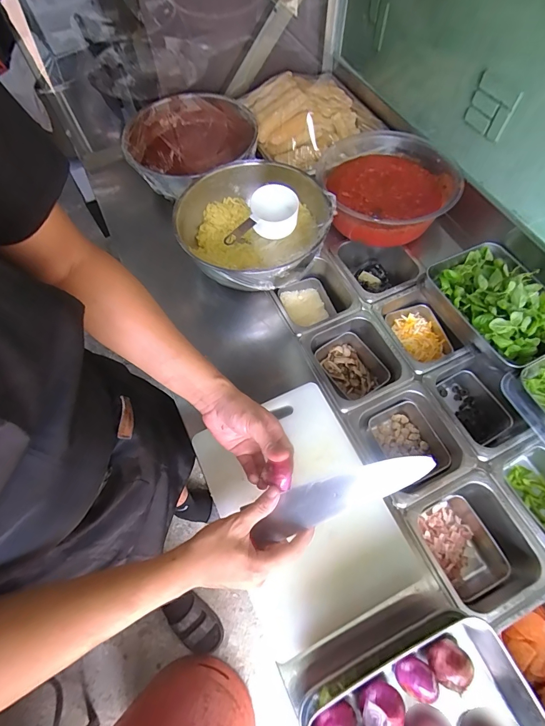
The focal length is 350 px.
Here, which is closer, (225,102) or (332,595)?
(332,595)

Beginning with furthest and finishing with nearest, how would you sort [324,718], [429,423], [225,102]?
[225,102] > [429,423] > [324,718]

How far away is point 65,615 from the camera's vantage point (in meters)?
0.332

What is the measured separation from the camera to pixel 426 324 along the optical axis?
2.562ft

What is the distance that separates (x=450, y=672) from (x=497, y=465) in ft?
1.038

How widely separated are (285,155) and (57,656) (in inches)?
38.78

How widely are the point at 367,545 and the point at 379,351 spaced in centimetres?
35.7

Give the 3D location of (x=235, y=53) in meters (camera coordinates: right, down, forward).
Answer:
(-0.108, -0.912, 1.044)

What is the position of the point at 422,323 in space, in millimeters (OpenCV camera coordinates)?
(331, -88, 785)

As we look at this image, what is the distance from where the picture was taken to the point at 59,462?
33.7 centimetres

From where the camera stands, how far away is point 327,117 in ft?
3.076

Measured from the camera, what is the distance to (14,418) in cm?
24.5

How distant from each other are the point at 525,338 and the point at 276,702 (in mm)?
1231

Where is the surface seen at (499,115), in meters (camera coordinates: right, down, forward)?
(1.155, -1.256, 1.803)

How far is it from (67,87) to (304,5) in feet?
3.111

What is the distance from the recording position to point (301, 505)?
1.433 feet

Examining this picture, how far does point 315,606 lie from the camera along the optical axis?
0.511 meters

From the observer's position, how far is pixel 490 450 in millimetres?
603

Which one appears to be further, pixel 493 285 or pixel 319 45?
pixel 319 45

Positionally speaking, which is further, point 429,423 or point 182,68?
point 182,68

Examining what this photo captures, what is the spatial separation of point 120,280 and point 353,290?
1.667 feet

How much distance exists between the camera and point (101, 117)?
1352mm

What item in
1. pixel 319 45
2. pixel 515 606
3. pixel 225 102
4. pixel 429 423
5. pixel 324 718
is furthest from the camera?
pixel 319 45
